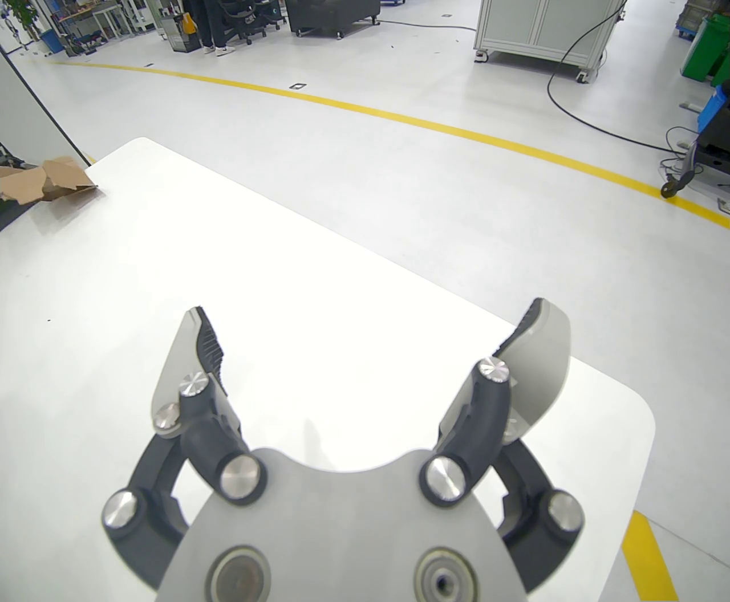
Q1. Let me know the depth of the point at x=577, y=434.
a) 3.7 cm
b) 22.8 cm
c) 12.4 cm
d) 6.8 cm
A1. b

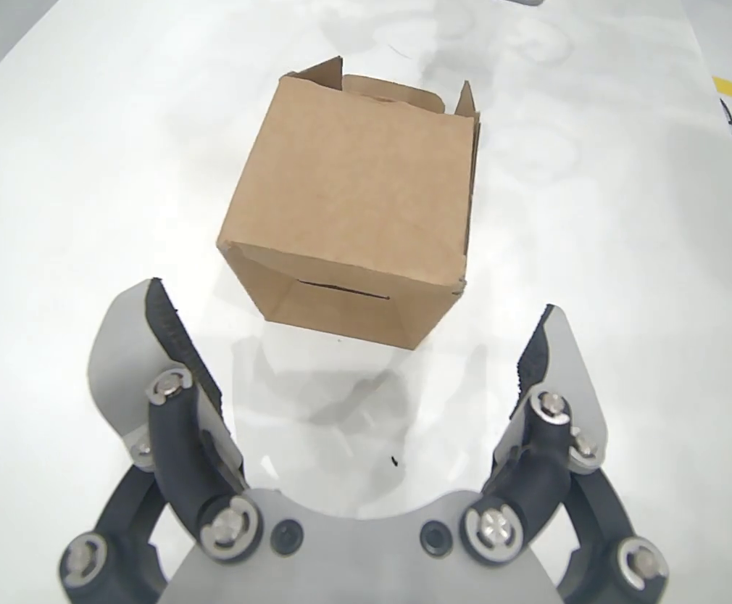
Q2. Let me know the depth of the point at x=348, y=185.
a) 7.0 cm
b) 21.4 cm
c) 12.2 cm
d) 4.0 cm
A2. c

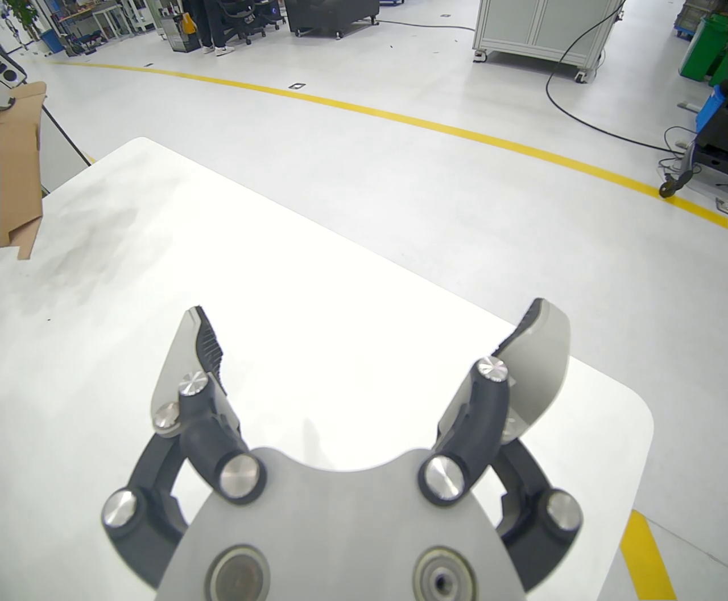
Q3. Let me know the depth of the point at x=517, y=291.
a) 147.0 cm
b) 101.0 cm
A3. b

